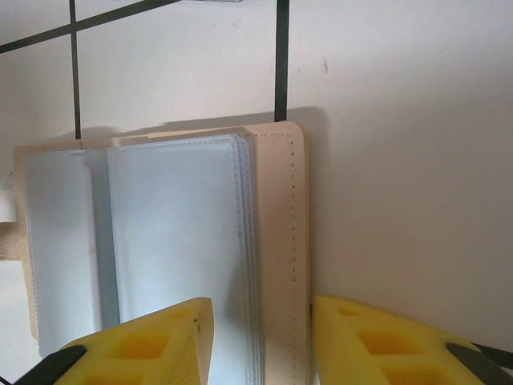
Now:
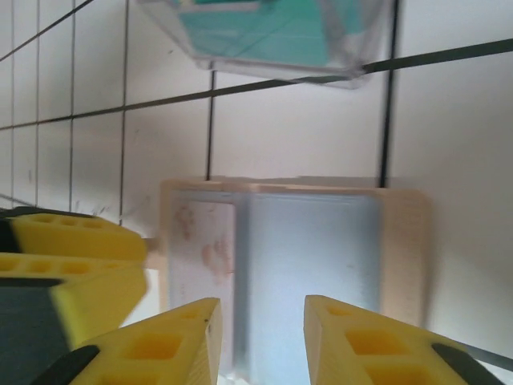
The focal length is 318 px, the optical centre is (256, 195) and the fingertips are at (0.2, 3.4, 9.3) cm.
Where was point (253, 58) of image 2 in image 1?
out of view
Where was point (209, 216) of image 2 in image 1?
[63, 184]
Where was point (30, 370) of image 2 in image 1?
out of view
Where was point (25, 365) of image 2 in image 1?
out of view
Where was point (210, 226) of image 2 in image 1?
[67, 196]
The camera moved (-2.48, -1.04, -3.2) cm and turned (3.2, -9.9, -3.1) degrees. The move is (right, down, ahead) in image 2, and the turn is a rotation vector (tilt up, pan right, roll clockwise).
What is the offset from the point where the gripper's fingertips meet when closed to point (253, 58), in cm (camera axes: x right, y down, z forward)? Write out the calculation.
Match in image 1: out of view, so can't triangulate
Depth by eye ≈ 15.0 cm
Right of the camera = (x - centre x) · depth / focal length = (253 - 256) · 15.0 / 318 = -0.1 cm
Down from the camera = (y - centre y) · depth / focal length = (58 - 195) · 15.0 / 318 = -6.5 cm
Offset = (right, down, depth) - fingertips = (-0.1, -6.5, 15.0) - (0.2, 3.4, 9.3) = (-0.3, -9.9, 5.7) cm
If I closed now, would that point be between the fingertips? no
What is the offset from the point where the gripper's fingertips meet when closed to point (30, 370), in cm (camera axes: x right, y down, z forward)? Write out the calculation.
Match in image 1: out of view, so can't triangulate
Depth by eye ≈ 11.0 cm
Right of the camera = (x - centre x) · depth / focal length = (30 - 256) · 11.0 / 318 = -7.8 cm
Down from the camera = (y - centre y) · depth / focal length = (370 - 195) · 11.0 / 318 = 6.1 cm
Offset = (right, down, depth) - fingertips = (-7.8, 6.1, 11.0) - (0.2, 3.4, 9.3) = (-8.0, 2.7, 1.7) cm
If I closed now, would that point be between the fingertips? no
